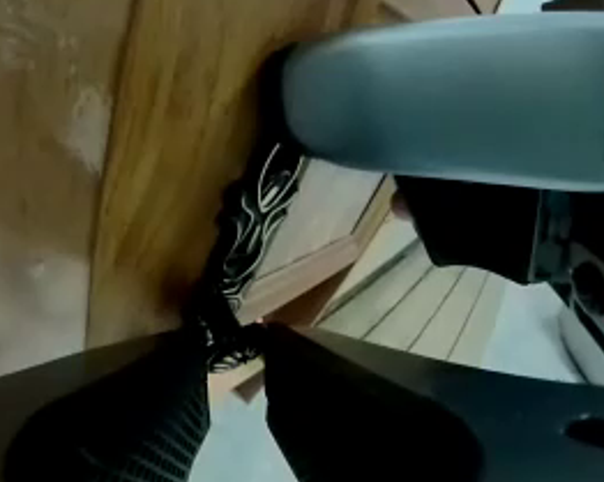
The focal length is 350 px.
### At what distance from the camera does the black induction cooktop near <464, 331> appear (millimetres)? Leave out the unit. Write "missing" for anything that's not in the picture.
missing

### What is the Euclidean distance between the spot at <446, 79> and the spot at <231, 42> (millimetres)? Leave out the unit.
60

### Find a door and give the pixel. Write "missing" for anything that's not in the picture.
<238, 24>

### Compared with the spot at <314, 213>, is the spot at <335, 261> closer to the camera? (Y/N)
N.

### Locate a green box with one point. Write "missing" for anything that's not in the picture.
missing

